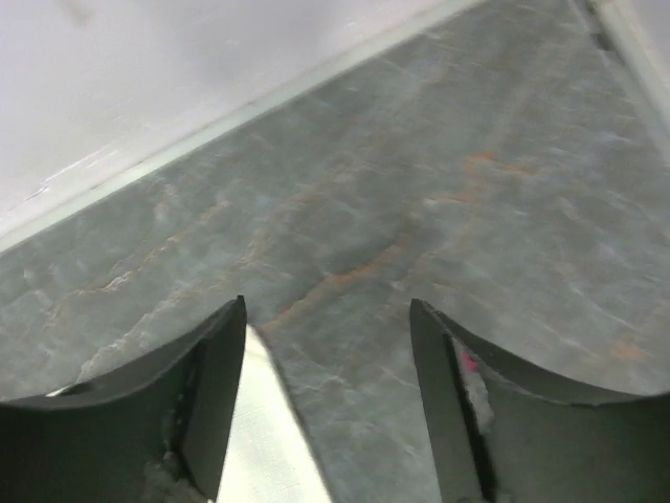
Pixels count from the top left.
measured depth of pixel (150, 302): 7.9 in
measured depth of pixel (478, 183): 7.3 in
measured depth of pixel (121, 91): 7.9 in
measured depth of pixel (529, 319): 7.0 in
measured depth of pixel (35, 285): 8.3 in
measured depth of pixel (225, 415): 5.1 in
